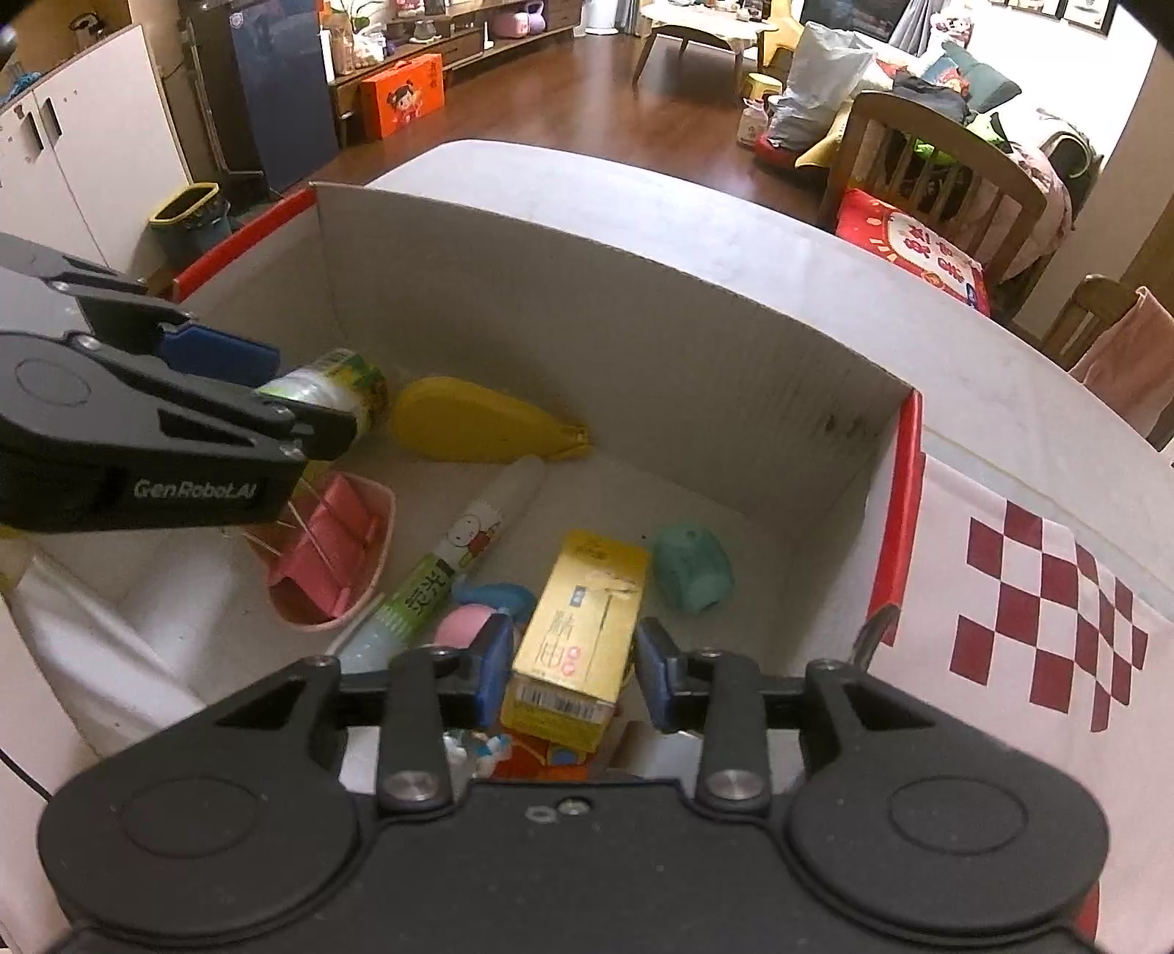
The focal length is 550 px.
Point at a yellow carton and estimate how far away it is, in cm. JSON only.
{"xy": [572, 657], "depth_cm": 14.3}
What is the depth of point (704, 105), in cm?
235.8
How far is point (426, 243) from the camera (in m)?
0.216
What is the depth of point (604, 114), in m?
2.166
